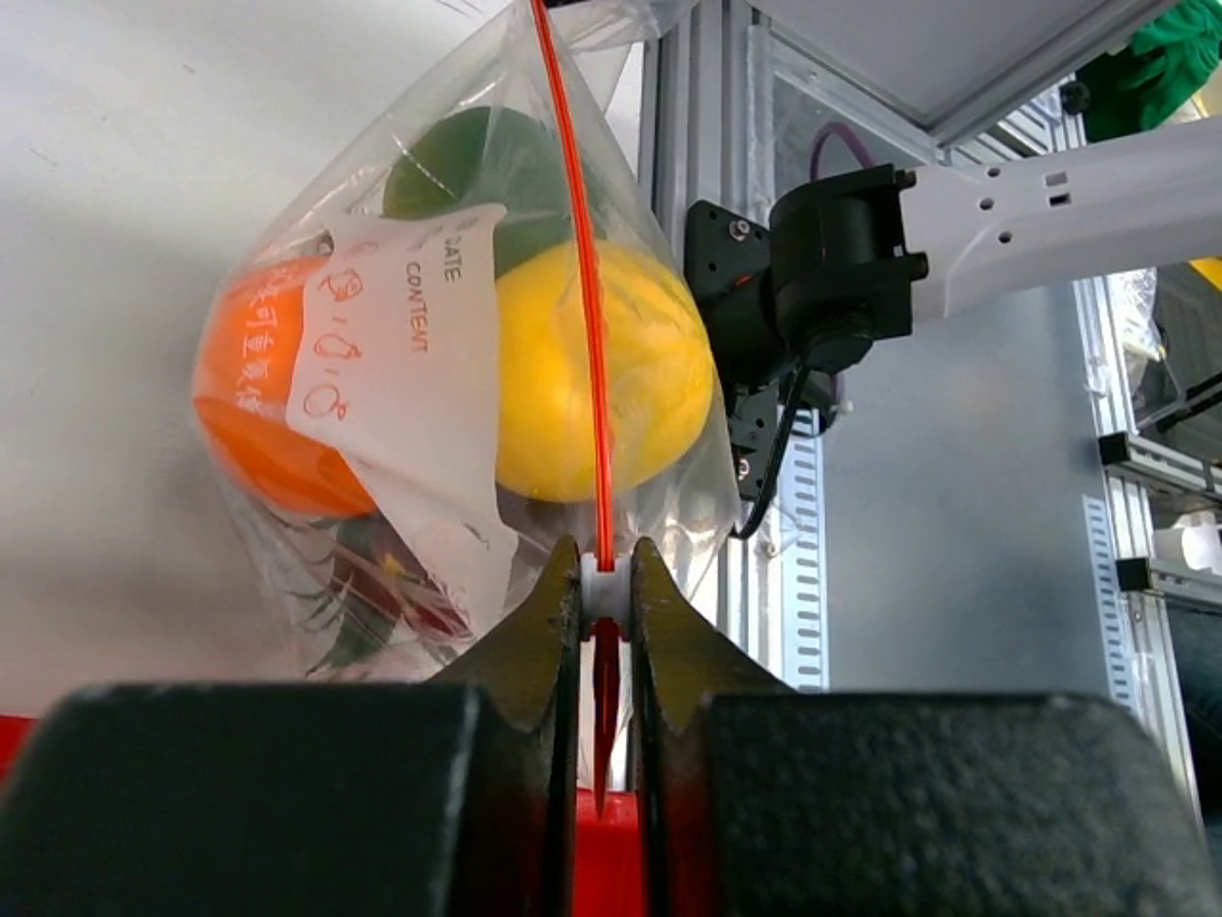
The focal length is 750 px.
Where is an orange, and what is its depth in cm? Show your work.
Position in the image: (252, 335)
Edge pixels: (247, 275), (296, 511)
Apparent span = sqrt((296 - 247)**2 + (511 - 275)**2) = 241 px
Actual span ~ 6.3 cm
Depth = focal length * actual span / apparent span = 750 * 6.3 / 241 = 19.6 cm
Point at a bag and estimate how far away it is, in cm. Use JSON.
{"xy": [455, 373], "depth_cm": 16.5}
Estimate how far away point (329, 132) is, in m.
0.383
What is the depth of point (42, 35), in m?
0.323
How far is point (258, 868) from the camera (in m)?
0.030
